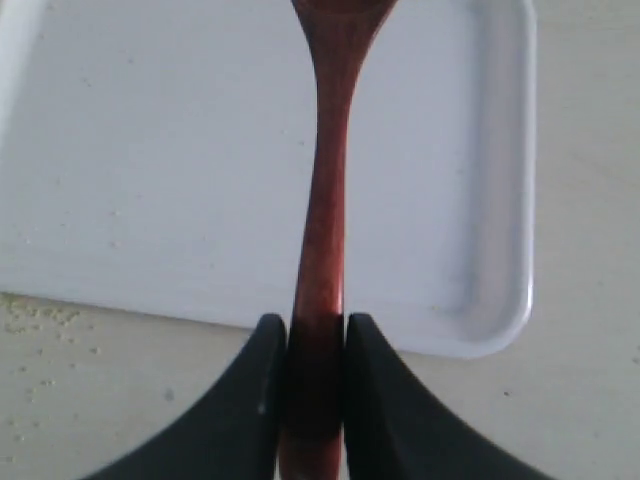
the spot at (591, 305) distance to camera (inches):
8.9
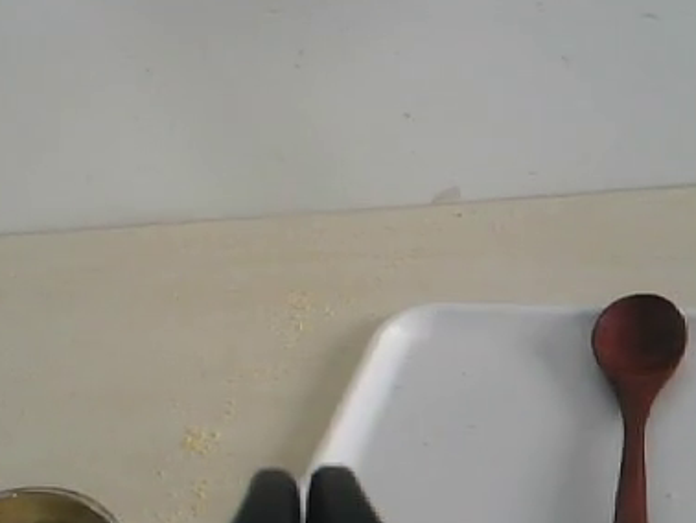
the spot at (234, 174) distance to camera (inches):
25.8
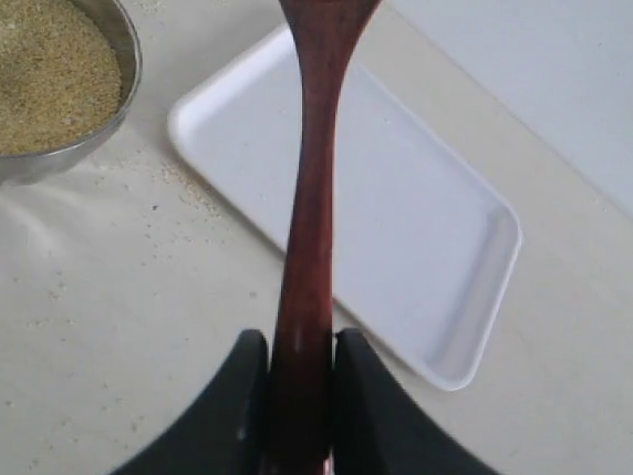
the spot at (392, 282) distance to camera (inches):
15.1
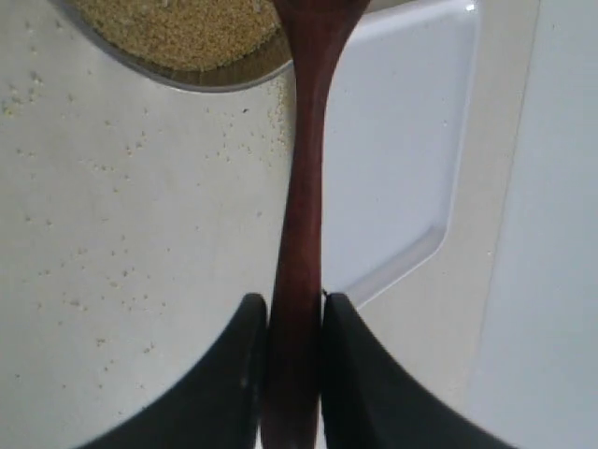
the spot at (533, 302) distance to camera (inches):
24.7
